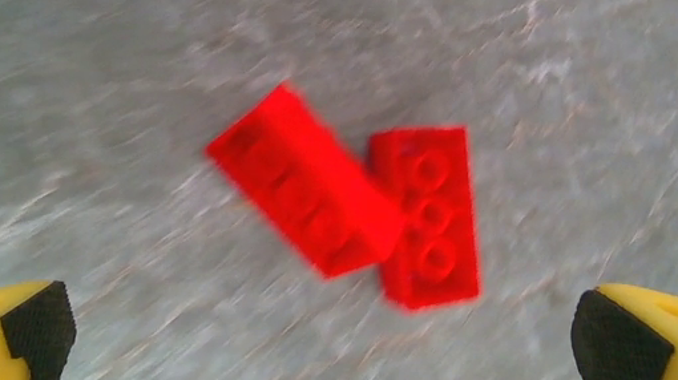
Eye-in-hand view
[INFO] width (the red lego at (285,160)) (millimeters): 35
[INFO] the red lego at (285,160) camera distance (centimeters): 16
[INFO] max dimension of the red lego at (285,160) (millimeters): 63
